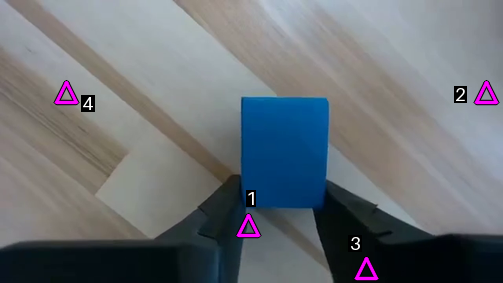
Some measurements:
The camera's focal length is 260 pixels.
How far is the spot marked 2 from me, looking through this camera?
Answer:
roughly 100 millimetres
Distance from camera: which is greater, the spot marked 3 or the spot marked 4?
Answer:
the spot marked 4
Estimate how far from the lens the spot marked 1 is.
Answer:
roughly 113 millimetres
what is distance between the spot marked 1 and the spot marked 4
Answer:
roughly 95 millimetres
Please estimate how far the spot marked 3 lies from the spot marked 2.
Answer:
roughly 90 millimetres
